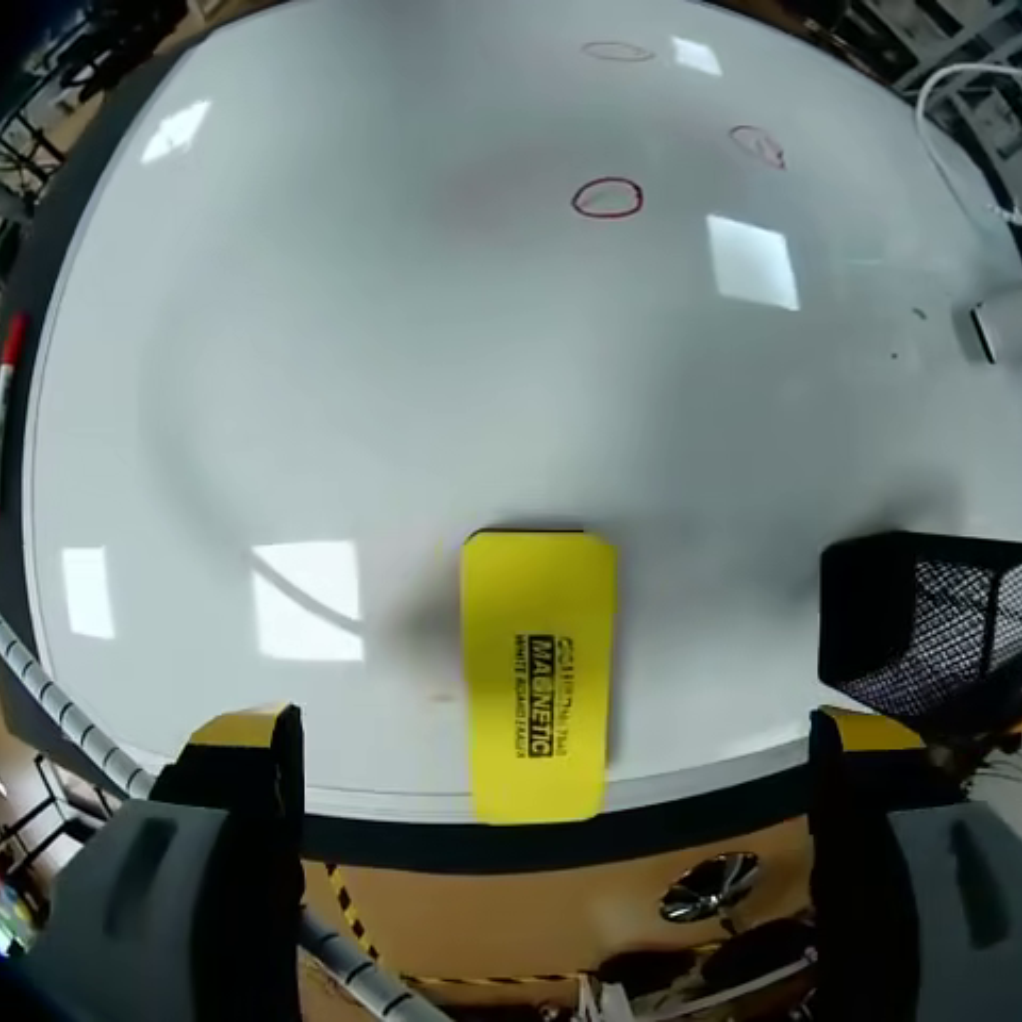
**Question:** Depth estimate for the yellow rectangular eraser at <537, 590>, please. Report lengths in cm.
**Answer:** 14.0 cm.

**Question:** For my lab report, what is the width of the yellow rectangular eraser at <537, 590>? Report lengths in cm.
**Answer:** 4.7 cm.

